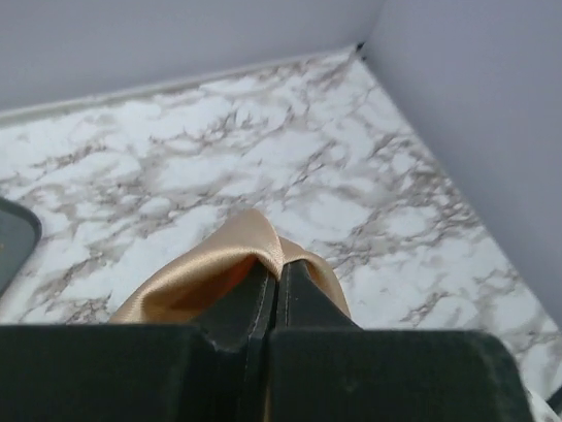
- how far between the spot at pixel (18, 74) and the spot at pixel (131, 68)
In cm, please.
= 14.8
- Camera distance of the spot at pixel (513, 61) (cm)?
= 59.8
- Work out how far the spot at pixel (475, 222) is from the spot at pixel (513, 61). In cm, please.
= 27.3
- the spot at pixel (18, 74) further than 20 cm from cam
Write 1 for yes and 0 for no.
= 1
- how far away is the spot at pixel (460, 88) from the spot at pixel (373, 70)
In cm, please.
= 20.6
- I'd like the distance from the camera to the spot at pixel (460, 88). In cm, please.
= 69.4
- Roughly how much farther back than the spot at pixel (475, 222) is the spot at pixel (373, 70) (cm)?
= 13.5
